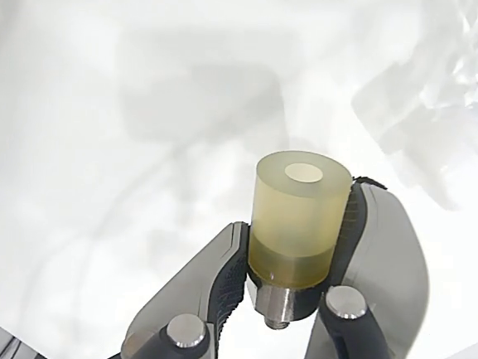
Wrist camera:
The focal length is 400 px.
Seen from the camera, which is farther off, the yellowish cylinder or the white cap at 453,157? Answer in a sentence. I'd go with the white cap.
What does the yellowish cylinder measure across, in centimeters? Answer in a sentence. I'd estimate 2.3 cm.
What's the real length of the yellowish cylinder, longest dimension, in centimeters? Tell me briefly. 3.7 cm, roughly.
